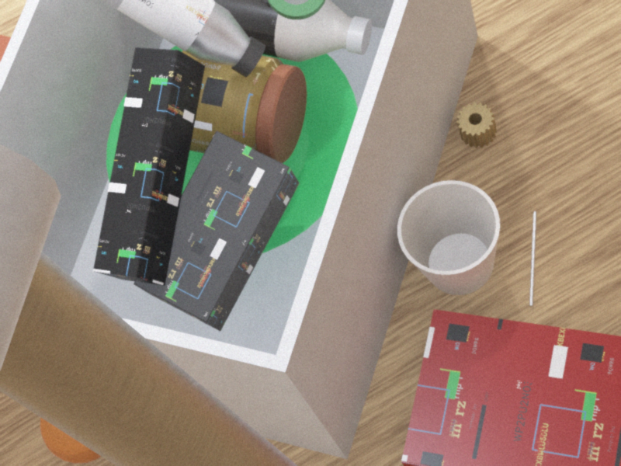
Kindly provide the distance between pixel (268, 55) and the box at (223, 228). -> 0.19 meters.
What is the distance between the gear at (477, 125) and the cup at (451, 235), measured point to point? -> 0.10 meters.
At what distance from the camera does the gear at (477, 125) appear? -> 1.26 meters.
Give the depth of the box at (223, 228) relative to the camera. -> 1.13 meters.
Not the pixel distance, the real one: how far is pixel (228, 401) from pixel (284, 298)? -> 0.15 meters.
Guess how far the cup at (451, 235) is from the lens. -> 1.25 meters.
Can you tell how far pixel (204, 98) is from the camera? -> 1.19 meters.
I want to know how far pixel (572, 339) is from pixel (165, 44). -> 0.48 meters.
